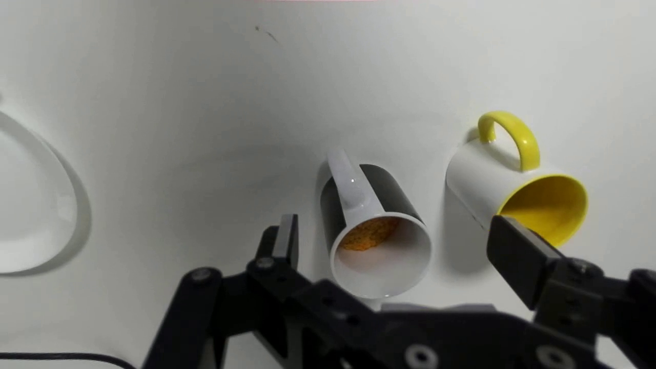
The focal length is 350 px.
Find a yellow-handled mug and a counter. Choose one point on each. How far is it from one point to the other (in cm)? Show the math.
Yellow-handled mug: at (482, 179), depth ~ 31.6 cm
Counter: at (205, 102), depth ~ 31.6 cm
Offset in the image plane ~ 25.9 cm
Depth offset = 31.6 - 31.6 = 0.0 cm
Straight-line distance = sqrt(offset in the image plane**2 + depth offset**2) = sqrt(25.9**2 + 0.0**2) = 25.9 cm
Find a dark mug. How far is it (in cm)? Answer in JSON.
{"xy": [394, 203], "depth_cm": 28.7}
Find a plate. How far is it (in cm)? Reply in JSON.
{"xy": [31, 205], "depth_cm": 34.0}
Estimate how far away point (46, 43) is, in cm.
28.3
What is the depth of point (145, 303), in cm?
41.1
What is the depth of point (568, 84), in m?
0.34
